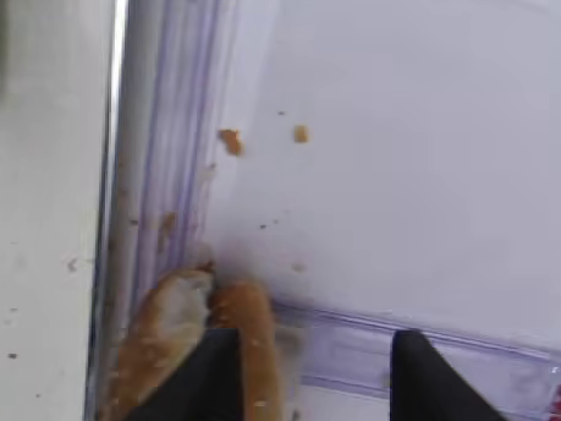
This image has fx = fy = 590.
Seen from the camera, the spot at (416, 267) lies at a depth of 9 inches.
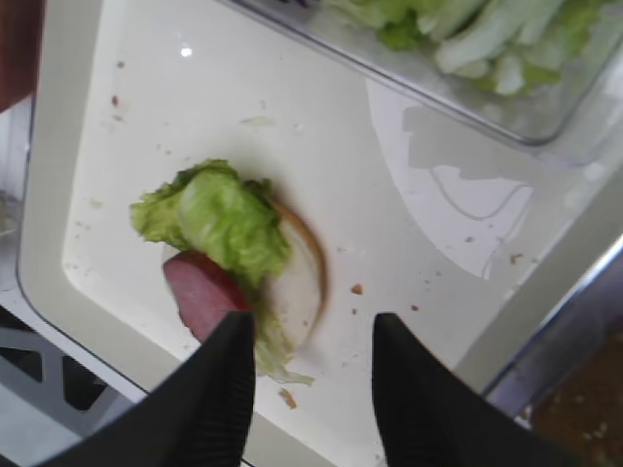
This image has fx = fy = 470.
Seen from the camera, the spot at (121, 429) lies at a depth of 3 inches.
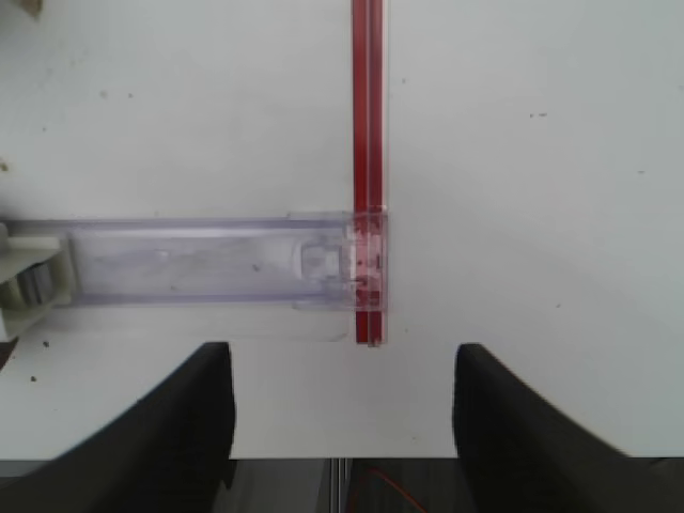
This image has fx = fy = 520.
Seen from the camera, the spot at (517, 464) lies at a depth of 3 inches.
